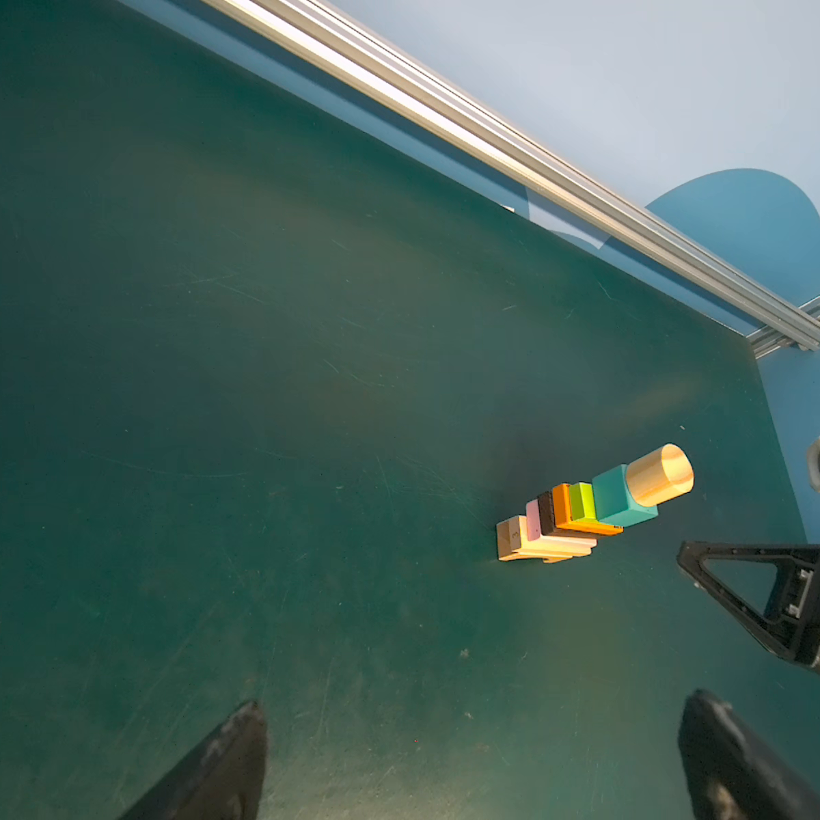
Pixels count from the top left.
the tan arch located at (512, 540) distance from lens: 367 mm
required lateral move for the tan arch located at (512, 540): right
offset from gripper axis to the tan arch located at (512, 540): right: 35 mm / down: 138 mm
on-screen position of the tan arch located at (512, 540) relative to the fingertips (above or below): above
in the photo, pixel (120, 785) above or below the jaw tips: below
